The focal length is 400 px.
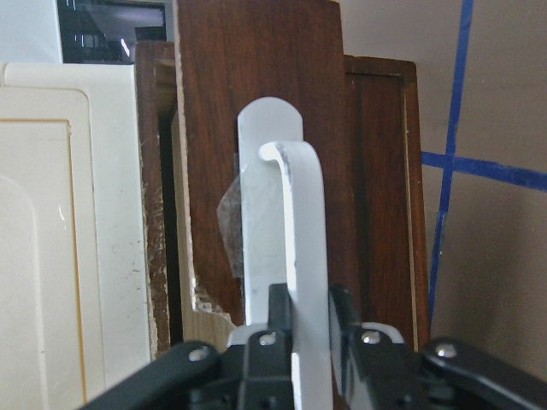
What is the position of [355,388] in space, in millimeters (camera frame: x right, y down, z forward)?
(19, 47, 102)

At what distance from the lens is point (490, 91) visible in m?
0.24

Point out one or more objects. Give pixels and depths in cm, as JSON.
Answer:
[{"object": "white bar", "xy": [295, 238], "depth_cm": 14.2}]

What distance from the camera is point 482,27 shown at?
9.59 inches

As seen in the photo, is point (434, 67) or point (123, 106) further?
point (434, 67)

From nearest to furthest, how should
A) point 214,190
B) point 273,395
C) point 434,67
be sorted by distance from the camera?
point 273,395, point 214,190, point 434,67

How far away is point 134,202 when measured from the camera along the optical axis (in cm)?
25.7

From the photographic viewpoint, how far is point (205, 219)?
16.7 cm

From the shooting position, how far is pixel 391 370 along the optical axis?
8.9 cm

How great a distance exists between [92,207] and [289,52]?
161 millimetres

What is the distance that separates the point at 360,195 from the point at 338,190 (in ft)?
0.39

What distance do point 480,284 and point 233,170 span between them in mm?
189

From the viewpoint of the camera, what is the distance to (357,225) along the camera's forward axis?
293 mm

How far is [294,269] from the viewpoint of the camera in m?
0.14

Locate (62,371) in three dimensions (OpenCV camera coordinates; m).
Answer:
(-0.135, 0.104, 0.246)

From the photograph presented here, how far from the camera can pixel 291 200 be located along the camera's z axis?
0.470 feet

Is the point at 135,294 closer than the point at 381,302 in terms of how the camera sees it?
Yes

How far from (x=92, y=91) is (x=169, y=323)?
15.6cm
